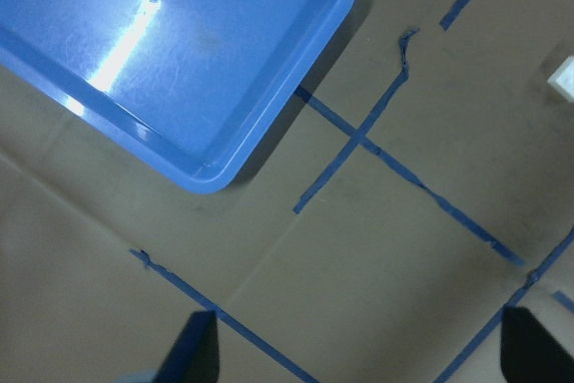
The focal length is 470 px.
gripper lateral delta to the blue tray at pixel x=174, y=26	Left 16.0 cm
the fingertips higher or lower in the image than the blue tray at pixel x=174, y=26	Lower
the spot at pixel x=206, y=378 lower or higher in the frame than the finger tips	Lower
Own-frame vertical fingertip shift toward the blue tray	Up
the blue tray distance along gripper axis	32.1 cm
